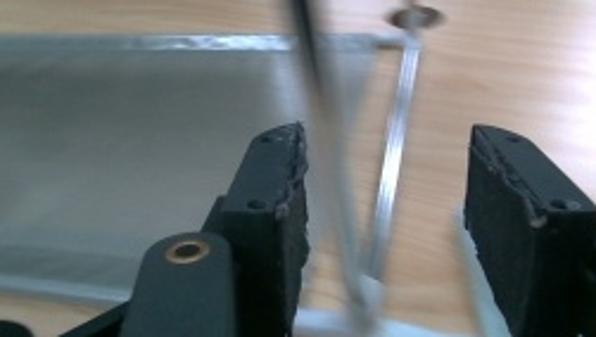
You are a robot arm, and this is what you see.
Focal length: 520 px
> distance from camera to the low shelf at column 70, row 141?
36.8 cm
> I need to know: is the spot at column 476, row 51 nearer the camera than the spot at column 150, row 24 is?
yes
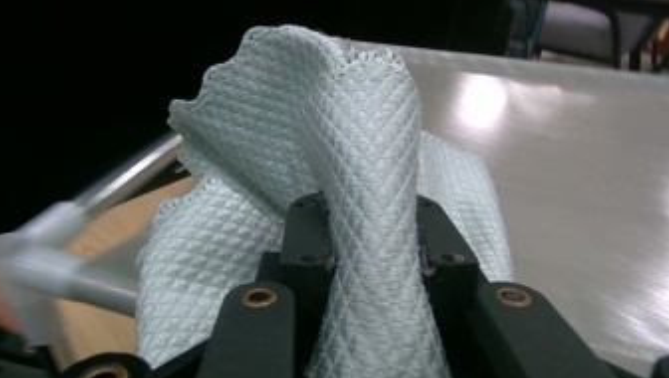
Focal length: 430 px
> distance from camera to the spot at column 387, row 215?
8.4 cm
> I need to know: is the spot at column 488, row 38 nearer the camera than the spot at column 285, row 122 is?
no
